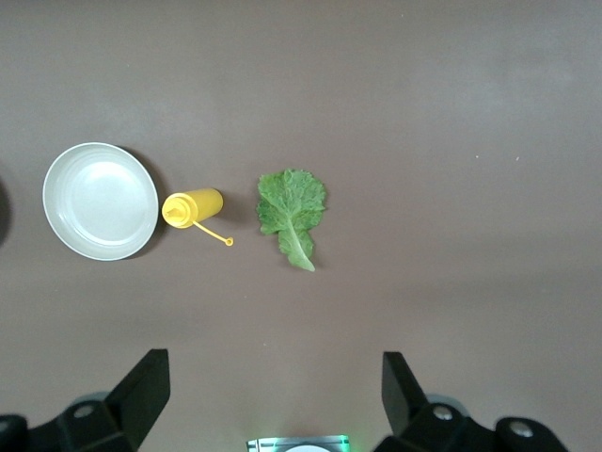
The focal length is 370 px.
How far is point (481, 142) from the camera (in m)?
0.584
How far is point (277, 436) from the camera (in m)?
0.701
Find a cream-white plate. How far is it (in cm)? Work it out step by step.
Location: (101, 201)
Endpoints: (73, 147), (127, 255)
Size in the image = √((127 - 73)² + (255 - 147)²) = 121 px
Physical size ≈ 19.9 cm
Depth = focal length · physical size / size in the image = 370 · 19.9 / 121 = 60.9 cm
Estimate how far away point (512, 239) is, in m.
0.610
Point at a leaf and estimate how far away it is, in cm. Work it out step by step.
Location: (292, 207)
Endpoints: (282, 251), (296, 170)
Size in the image = √((296 - 282)² + (251 - 170)²) = 82 px
Physical size ≈ 13.7 cm
Depth = focal length · physical size / size in the image = 370 · 13.7 / 82 = 61.8 cm
